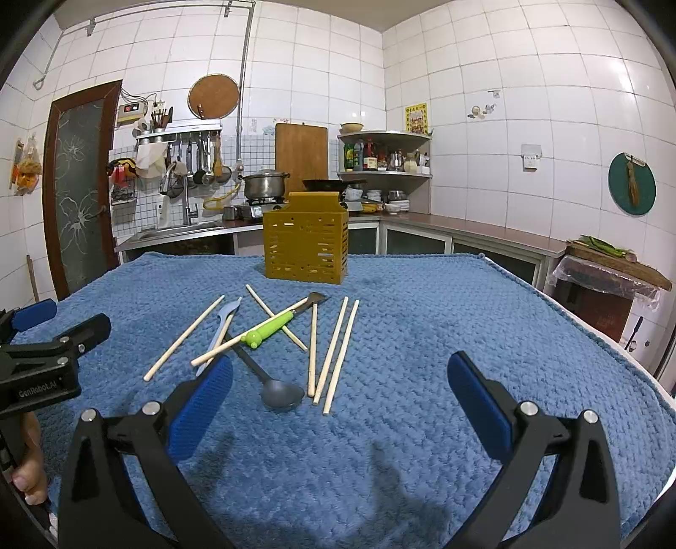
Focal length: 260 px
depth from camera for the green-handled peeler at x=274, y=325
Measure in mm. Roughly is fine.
304 mm
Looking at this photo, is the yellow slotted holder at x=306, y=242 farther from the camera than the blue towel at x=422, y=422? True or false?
True
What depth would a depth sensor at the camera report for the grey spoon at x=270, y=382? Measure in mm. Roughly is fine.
208 mm
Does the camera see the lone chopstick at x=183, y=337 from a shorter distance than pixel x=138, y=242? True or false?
True
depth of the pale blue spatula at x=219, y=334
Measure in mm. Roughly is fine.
289 mm
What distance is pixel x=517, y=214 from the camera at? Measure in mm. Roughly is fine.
1329 mm
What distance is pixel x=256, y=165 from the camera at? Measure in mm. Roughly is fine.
1647 mm
